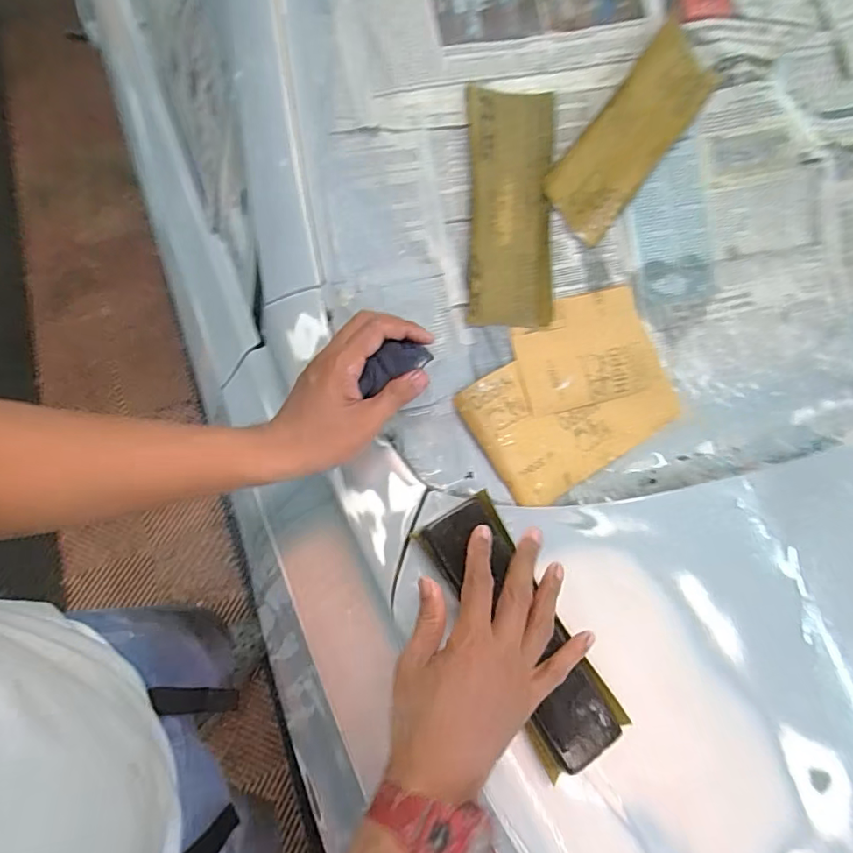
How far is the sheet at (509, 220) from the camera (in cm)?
52.4
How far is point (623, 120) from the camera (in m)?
0.527
